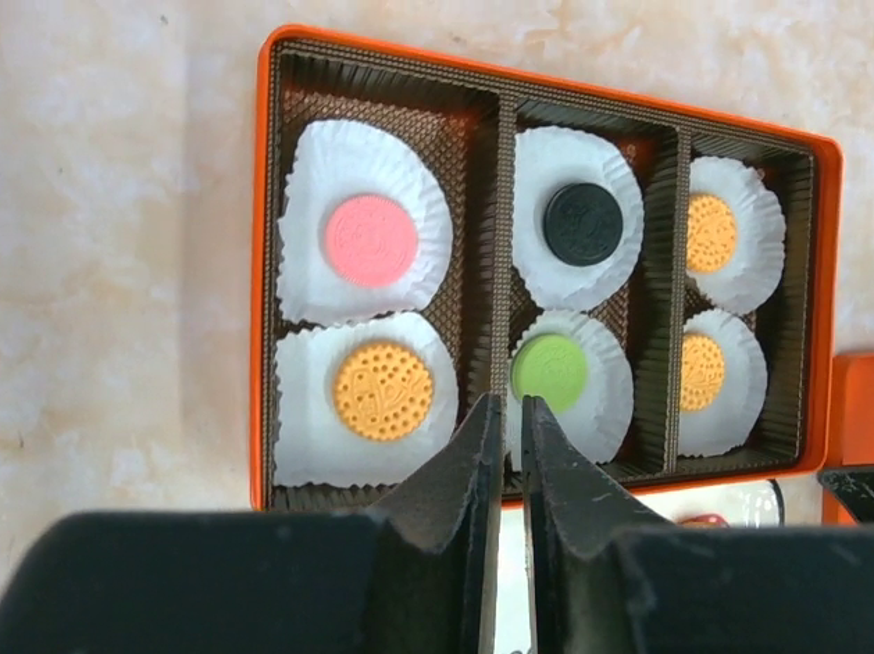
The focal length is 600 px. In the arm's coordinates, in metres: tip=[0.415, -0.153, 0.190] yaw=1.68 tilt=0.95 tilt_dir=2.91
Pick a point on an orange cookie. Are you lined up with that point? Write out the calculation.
Orange cookie: at (385, 378)
Where the gripper would land if it went straight down: (377, 374)
Offset right in the image ≈ 0.004 m
Offset up in the image ≈ -0.002 m
Image right, in the arm's axes = (cos(yaw), sin(yaw)) = (cos(1.68), sin(1.68)) = (-0.109, 0.994)
Image up, in the arm's axes = (-sin(yaw), cos(yaw)) = (-0.994, -0.109)
Move = offset right × image right + offset up × image up = 0.004 × (-0.109, 0.994) + (-0.002) × (-0.994, -0.109) = (0.002, 0.004) m
Target = tip + move = (0.415, -0.153) + (0.002, 0.004) = (0.417, -0.149) m
Length of the move = √(0.002² + 0.004²) = 0.004 m
Lined up (within 0.02 m)? 0.004 < 0.02, so yes
